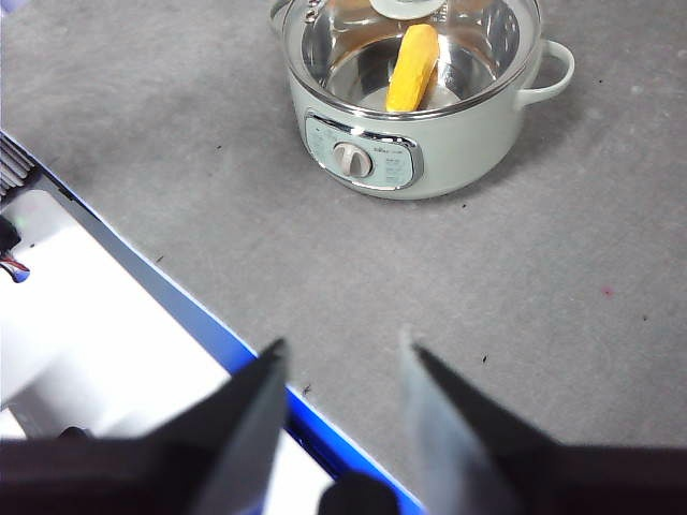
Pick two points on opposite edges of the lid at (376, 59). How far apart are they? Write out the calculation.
Actual size ≈ 21.0 cm
Opposite edges: (287, 59), (528, 59)
Size in the image = 528 - 287 = 241 px
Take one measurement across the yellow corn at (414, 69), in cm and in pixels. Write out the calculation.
Actual size ≈ 3.8 cm
Opposite edges: (396, 64), (430, 74)
Size in the image = √((430 - 396)² + (74 - 64)²) = 35 px
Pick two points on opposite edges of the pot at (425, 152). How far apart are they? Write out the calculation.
Actual size ≈ 22.2 cm
Opposite edges: (293, 99), (546, 99)
Size in the image = 546 - 293 = 253 px
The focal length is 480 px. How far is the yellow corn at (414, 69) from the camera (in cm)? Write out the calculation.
Distance from the camera = focal length × actual size / size in the image = 480 × 3.8 / 35 = 52.1 cm
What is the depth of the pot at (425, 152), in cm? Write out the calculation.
Distance from the camera = focal length × actual size / size in the image = 480 × 22.2 / 253 = 42.1 cm
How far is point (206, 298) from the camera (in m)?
0.480
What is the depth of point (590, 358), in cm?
42.0
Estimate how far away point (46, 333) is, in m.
0.479
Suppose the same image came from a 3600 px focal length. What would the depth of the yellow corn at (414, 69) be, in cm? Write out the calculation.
Distance from the camera = focal length × actual size / size in the image = 3600 × 3.8 / 35 = 390.9 cm
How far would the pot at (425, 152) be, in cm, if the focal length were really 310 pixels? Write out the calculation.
Distance from the camera = focal length × actual size / size in the image = 310 × 22.2 / 253 = 27.2 cm
